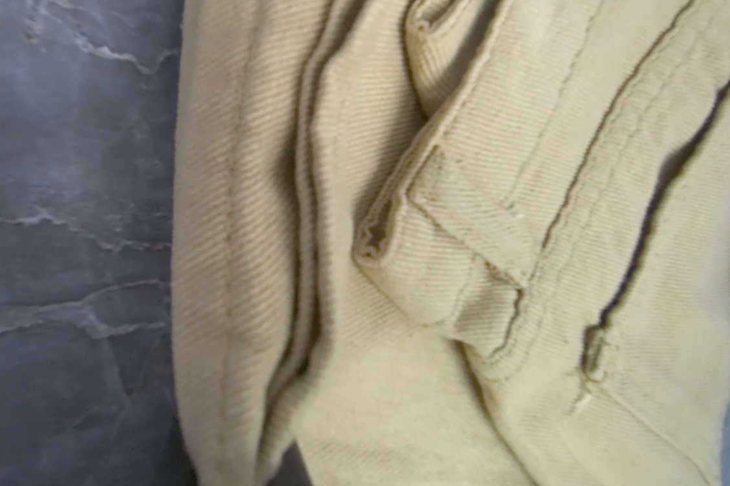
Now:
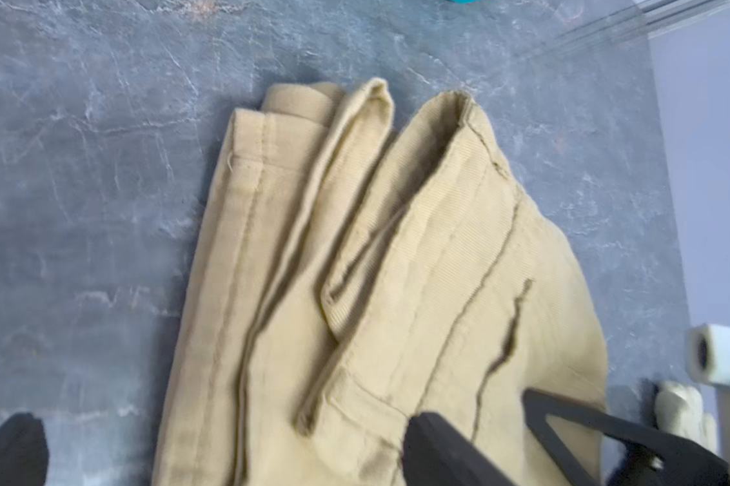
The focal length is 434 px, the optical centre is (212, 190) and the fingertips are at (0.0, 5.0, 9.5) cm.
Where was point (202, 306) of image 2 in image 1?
[204, 28]
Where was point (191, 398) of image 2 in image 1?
[199, 200]
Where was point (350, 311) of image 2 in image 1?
[458, 51]
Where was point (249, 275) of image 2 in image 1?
out of view
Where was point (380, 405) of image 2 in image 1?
[499, 213]
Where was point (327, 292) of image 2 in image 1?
[421, 15]
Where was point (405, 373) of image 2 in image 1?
[542, 164]
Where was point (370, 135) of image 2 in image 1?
out of view
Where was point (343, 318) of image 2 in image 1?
[445, 64]
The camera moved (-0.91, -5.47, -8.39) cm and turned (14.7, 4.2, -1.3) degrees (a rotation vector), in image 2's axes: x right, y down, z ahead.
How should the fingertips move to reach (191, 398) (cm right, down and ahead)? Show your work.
Match in image 1: (199, 200)
Lens distortion: small, but non-square pixels can throw off triangulation
Estimated depth ≈ 17.6 cm
Right of the camera ≈ -0.8 cm
Down from the camera ≈ 7.9 cm
From the fingertips = (right, down, depth) - fingertips = (-0.8, 7.9, 17.6) - (0.0, 5.0, 9.5) = (-0.8, 2.9, 8.1) cm
Would closing now pinch that exact spot? no
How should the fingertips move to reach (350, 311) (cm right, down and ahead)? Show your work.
Match in image 1: (458, 51)
Lens distortion: small, but non-square pixels can throw off triangulation
Estimated depth ≈ 20.2 cm
Right of the camera ≈ 6.4 cm
Down from the camera ≈ 5.3 cm
From the fingertips = (right, down, depth) - fingertips = (6.4, 5.3, 20.2) - (0.0, 5.0, 9.5) = (6.4, 0.3, 10.7) cm
Would closing now pinch that exact spot? no
